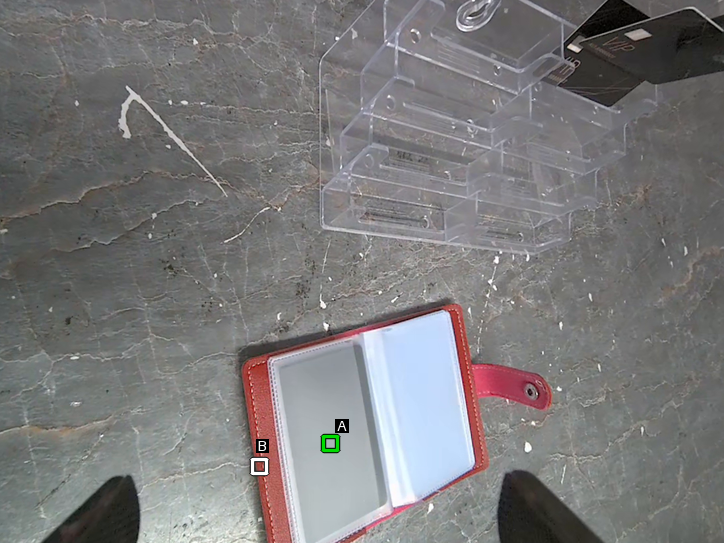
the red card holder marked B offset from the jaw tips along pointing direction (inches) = 3.6
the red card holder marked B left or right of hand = left
